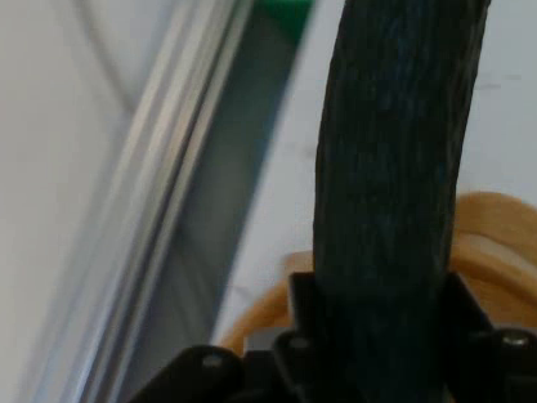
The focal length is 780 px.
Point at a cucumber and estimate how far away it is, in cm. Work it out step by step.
Position in the image: (408, 156)
Opposite edges: (318, 138), (460, 156)
Size in the image = sqrt((460 - 318)^2 + (156 - 138)^2) = 143 px
Physical size ≈ 2.9 cm
Depth = focal length * physical size / size in the image = 780 * 2.9 / 143 = 15.8 cm
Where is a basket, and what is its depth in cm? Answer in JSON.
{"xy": [531, 259], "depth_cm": 39.9}
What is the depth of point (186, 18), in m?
0.830
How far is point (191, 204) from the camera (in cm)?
81.2
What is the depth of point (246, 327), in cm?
50.7
